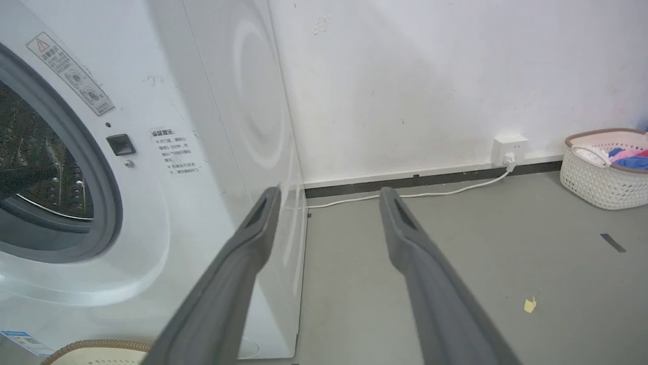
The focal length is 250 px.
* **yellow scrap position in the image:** 530,304
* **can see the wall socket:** Yes
